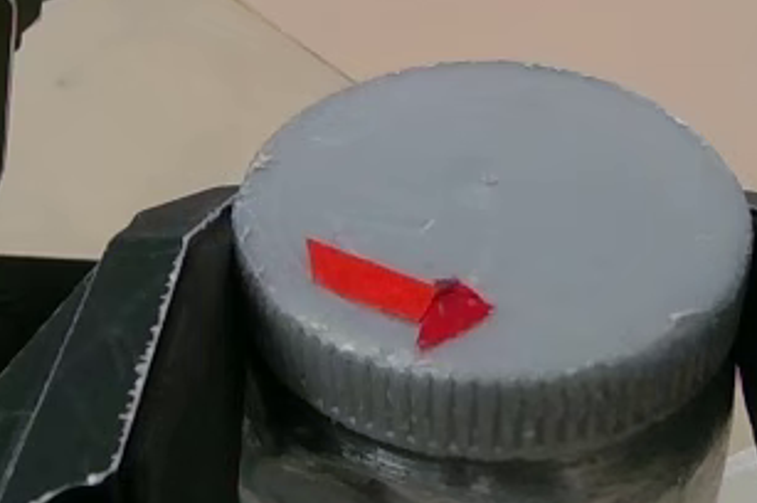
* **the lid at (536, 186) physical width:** 4 centimetres
